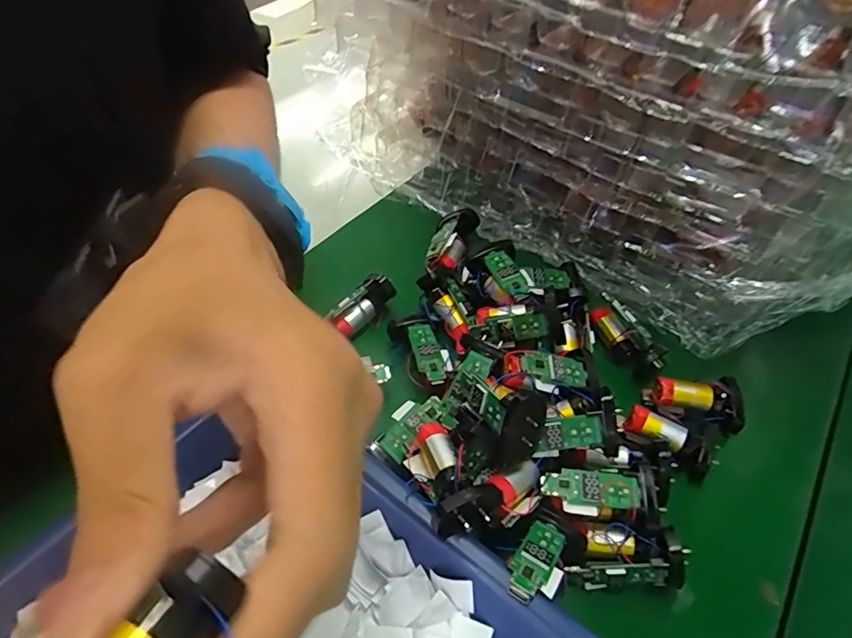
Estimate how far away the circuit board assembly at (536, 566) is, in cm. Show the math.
Opposite edges: (556, 526), (513, 595)
True size ≈ 3.5 cm
Apparent size = sqrt((556 - 513)^2 + (595 - 526)^2) = 81 px
Focal length ≈ 510 px
Distance = focal length * true size / apparent size = 510 * 3.5 / 81 = 22.0 cm
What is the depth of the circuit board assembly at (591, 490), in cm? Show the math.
Opposite edges: (539, 490), (643, 495)
True size ≈ 4.8 cm
Apparent size = sqrt((643 - 539)^2 + (495 - 490)^2) = 104 px
Distance = focal length * true size / apparent size = 510 * 4.8 / 104 = 23.5 cm
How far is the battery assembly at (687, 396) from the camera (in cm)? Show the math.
Opposite edges: (645, 389), (743, 427)
True size ≈ 6.0 cm
Apparent size = sqrt((743 - 645)^2 + (427 - 389)^2) = 105 px
Distance = focal length * true size / apparent size = 510 * 6.0 / 105 = 29.1 cm
